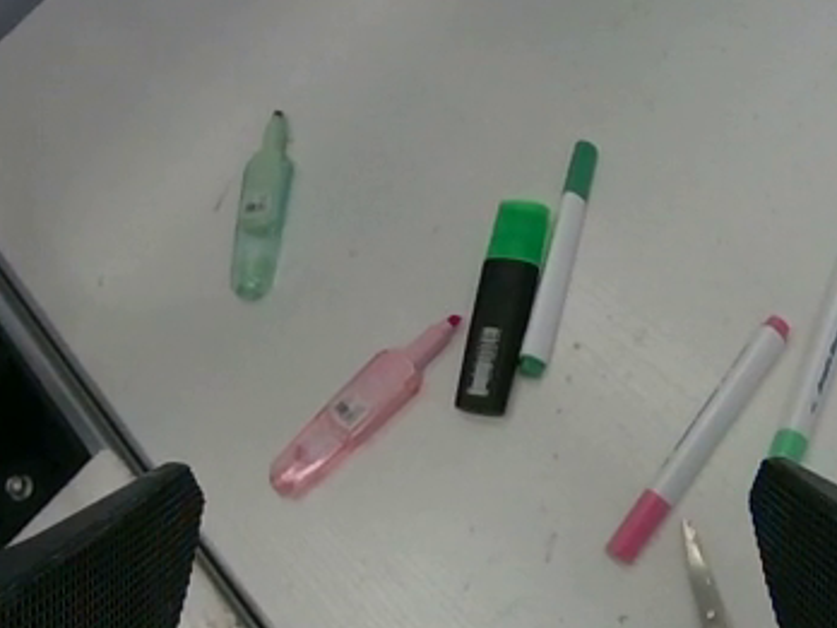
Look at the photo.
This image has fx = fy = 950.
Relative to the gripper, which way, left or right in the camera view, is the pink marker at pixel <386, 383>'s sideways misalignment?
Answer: left
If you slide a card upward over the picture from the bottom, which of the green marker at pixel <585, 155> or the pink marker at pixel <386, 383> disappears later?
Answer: the green marker
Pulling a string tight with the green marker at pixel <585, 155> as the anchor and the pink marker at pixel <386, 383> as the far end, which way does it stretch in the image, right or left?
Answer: left
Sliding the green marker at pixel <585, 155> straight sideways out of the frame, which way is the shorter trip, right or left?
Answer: right
